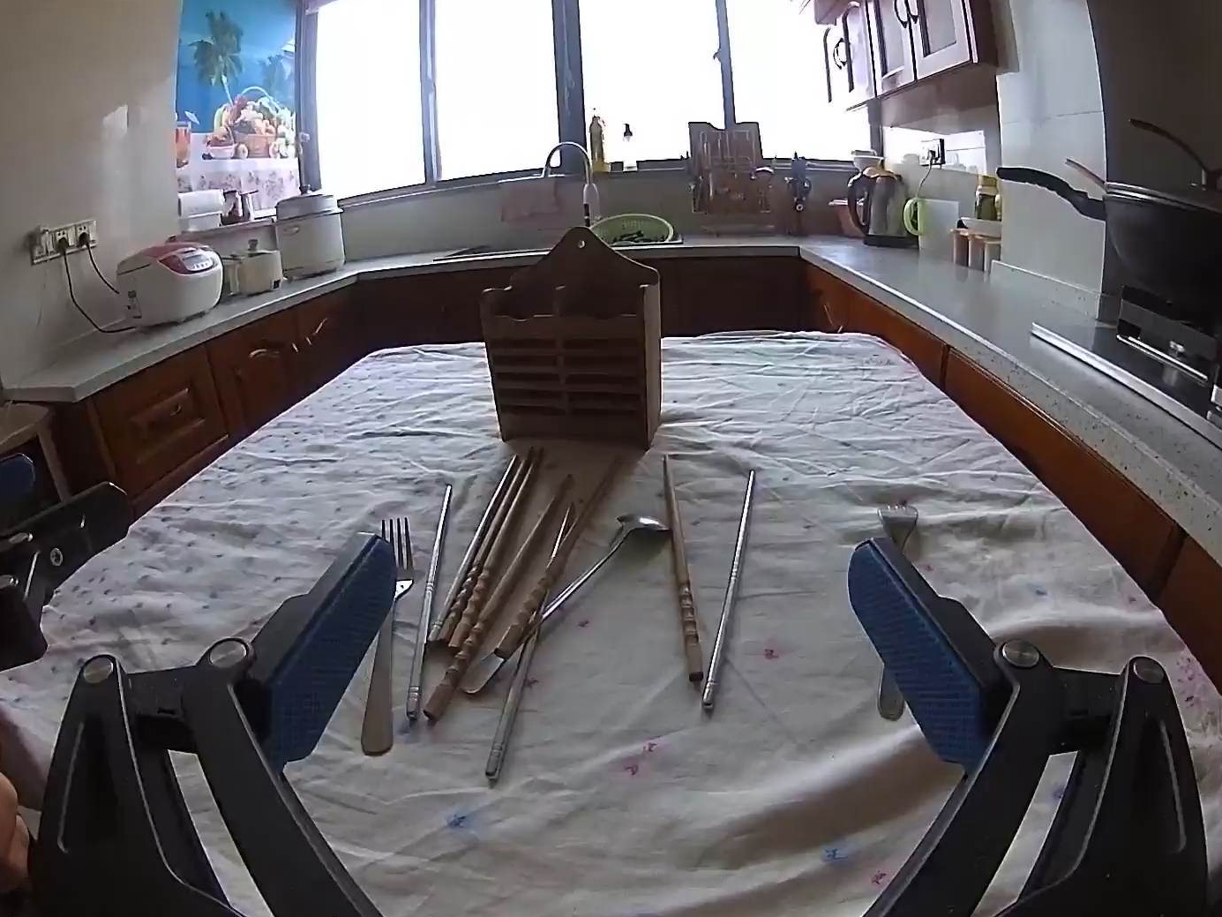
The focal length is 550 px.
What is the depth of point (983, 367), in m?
0.527
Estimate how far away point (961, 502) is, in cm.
33.3
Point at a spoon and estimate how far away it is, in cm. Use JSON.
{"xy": [630, 525], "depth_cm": 33.9}
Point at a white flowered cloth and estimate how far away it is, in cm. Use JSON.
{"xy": [630, 804], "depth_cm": 16.4}
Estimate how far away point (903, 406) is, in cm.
49.7
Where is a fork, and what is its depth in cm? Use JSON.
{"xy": [370, 748], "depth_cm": 18.3}
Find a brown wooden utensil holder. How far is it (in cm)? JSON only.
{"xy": [571, 330], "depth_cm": 44.9}
